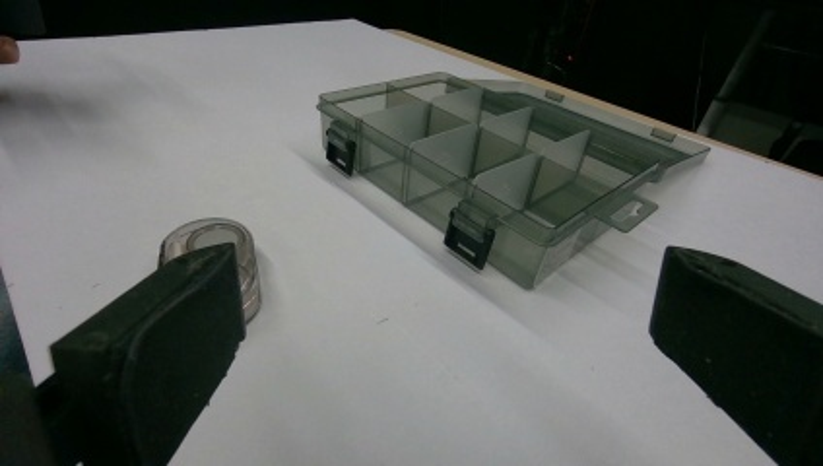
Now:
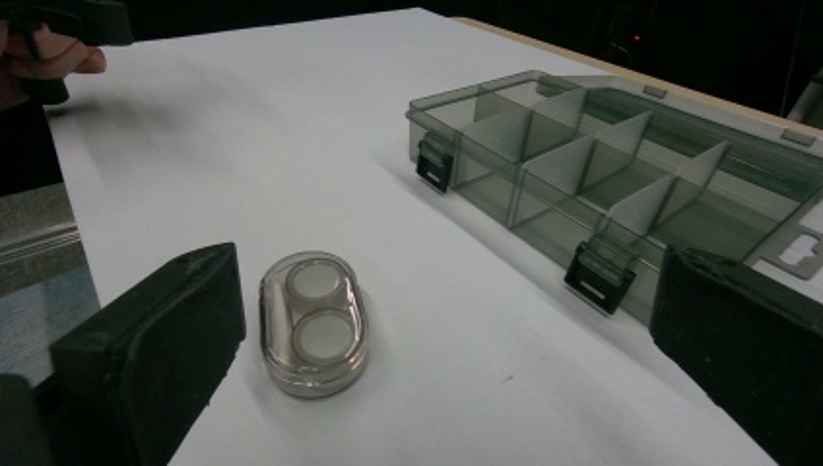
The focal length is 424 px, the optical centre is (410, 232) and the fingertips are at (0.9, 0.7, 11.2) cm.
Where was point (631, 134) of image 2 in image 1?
[517, 126]
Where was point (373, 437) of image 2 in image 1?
[257, 366]
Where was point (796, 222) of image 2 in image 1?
[631, 191]
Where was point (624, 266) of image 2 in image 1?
[484, 224]
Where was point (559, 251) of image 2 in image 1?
[443, 220]
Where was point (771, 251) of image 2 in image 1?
[604, 212]
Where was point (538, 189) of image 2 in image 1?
[427, 168]
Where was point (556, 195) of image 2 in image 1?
[447, 176]
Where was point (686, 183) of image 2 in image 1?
[553, 164]
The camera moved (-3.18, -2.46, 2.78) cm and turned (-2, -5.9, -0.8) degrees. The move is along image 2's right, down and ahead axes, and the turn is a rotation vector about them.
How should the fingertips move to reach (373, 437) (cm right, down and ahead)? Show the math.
Match in image 1: (257, 366)
Lens distortion: small
Corrected for the turn = (257, 366) rotated by (2, 5.9, 0.8) degrees = (304, 344)
Disparity in y = 344 - 437 = -93 px
Pixels from centre = 344 - 232 = 112 px
Depth = (focal length * move down - pixels from centre * move ahead) / disparity = (424 * (-2.46) - 112 * 2.78) / (-93) = (-1043.04 - 311.36) / (-93) = -1354.4 / (-93) = 14.6 cm
Right of the camera = (x - centre x) * depth / focal length = (373 - 410) * 14.6 / 424 = -1.3 cm
Down from the camera = (y - centre y) * depth / focal length = (437 - 232) * 14.6 / 424 = 7.1 cm
From the fingertips = (right, down, depth) - fingertips = (-1.3, 7.1, 14.6) - (0.9, 0.7, 11.2) = (-2.2, 6.4, 3.4) cm
If I closed now, would that point be between the fingertips? no
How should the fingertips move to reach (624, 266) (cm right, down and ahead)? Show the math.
Match in image 1: (484, 224)
Lens distortion: small
Corrected for the turn = (484, 224) rotated by (2, 5.9, 0.8) degrees = (530, 210)
Disparity in x = 530 - 624 = -94 px
Pixels from centre = 530 - 410 = 120 px
Depth = (focal length * move right - pixels from centre * move ahead) / disparity = (424 * (-3.18) - 120 * 2.78) / (-94) = (-1348.32 - 333.6) / (-94) = -1681.92 / (-94) = 17.9 cm
Right of the camera = (x - centre x) * depth / focal length = (624 - 410) * 17.9 / 424 = 9.0 cm
Down from the camera = (y - centre y) * depth / focal length = (266 - 232) * 17.9 / 424 = 1.4 cm
From the fingertips = (right, down, depth) - fingertips = (9.0, 1.4, 17.9) - (0.9, 0.7, 11.2) = (8.1, 0.7, 6.7) cm
If I closed now, would that point be between the fingertips? no
